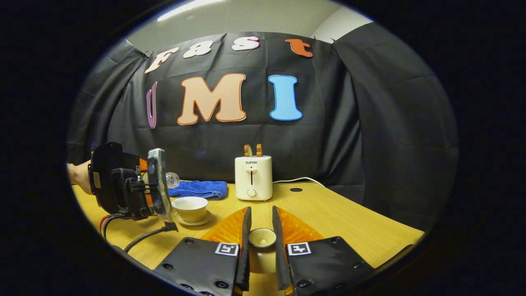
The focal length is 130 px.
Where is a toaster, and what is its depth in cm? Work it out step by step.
Location: (253, 177)
Opposite edges: (234, 175), (272, 173)
Span in the image = √((272 - 234)² + (175 - 173)²) = 38 px
True span ≈ 13.0 cm
Depth = focal length · true span / span in the image = 130 · 13.0 / 38 = 44.5 cm
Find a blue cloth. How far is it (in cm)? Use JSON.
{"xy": [199, 189], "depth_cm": 46.0}
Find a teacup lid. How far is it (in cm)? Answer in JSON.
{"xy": [262, 237], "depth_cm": 9.2}
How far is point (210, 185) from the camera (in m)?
0.541
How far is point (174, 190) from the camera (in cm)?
42.5
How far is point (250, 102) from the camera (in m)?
0.636
